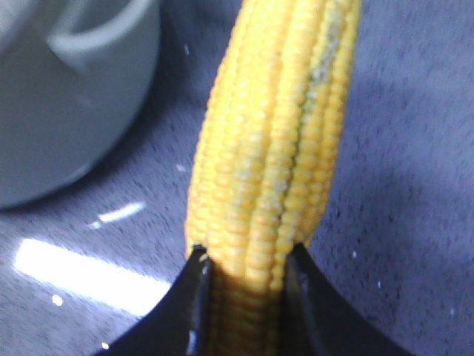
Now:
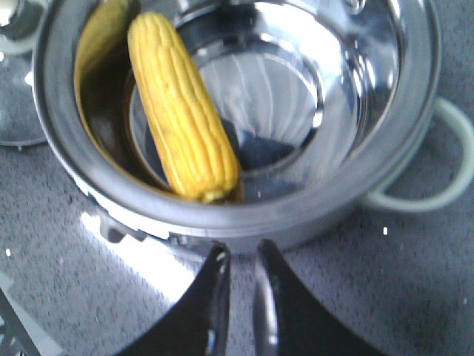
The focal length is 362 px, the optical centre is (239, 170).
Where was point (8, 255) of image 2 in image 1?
out of view
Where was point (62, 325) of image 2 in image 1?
out of view
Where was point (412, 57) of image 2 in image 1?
out of view
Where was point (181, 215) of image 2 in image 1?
out of view
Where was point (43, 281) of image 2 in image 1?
out of view
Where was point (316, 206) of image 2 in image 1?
out of view
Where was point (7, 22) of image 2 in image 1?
out of view
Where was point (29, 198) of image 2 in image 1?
out of view
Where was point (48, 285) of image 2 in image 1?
out of view
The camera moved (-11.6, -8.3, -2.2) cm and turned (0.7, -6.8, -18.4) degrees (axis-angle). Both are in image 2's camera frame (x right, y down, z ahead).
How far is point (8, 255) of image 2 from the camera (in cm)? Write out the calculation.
Same point in image 1: out of view, so can't triangulate
Depth by eye ~ 32.3 cm
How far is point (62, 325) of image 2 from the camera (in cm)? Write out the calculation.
Same point in image 1: out of view, so can't triangulate
Depth by eye ~ 30.4 cm
